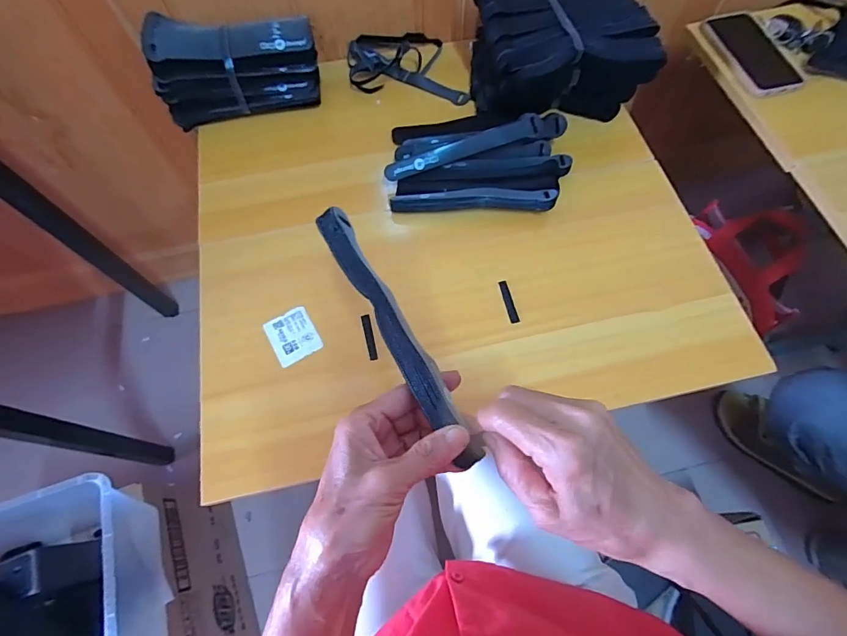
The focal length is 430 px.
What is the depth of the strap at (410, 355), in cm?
28.5
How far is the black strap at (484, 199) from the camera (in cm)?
52.7
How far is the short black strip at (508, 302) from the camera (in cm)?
48.7
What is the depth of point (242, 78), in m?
0.527
